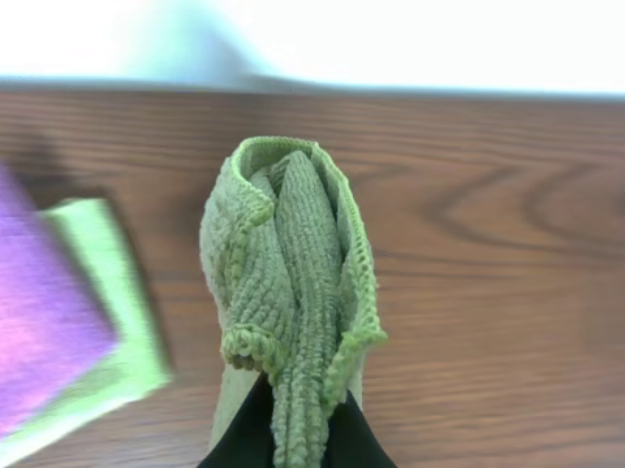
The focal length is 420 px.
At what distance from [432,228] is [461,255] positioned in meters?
0.032

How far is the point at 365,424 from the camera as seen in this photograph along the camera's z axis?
0.067 meters

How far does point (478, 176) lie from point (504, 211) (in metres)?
0.037

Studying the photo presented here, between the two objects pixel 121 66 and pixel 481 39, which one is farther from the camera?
pixel 481 39

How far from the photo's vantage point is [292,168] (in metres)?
0.120

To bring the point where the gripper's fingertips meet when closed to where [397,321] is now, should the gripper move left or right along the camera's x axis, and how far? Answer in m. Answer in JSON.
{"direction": "right", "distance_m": 0.067}

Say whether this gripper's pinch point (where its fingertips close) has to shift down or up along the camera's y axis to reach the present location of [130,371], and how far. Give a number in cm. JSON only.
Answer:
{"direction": "down", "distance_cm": 4.7}

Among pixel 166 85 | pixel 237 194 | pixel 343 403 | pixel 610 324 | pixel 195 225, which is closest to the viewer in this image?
pixel 343 403

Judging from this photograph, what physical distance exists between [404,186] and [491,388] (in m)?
0.167

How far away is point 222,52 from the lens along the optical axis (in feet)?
1.036

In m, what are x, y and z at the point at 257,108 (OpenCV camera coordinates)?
(-0.044, -0.098, 0.330)

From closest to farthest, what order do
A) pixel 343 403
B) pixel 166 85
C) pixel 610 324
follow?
pixel 343 403
pixel 166 85
pixel 610 324

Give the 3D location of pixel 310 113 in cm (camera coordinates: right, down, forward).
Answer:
(-0.2, -9.7, 34.0)

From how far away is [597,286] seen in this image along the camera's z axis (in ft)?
1.204

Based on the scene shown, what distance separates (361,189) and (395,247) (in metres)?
0.053

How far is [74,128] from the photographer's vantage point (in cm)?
29.2

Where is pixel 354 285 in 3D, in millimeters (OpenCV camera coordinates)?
(9, 11, 89)

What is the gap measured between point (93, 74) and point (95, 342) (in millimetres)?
199

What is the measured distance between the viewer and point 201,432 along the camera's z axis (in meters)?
0.264

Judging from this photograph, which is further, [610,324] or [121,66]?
[610,324]

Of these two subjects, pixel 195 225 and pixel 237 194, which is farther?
pixel 195 225

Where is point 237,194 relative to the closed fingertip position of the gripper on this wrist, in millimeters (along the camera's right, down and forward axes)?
(-14, -44, 9)

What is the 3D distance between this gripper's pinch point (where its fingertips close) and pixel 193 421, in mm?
203

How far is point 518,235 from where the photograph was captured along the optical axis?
0.360m

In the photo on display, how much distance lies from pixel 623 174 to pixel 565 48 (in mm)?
138

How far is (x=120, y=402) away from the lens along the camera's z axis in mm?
242

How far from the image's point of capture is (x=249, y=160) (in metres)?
0.121
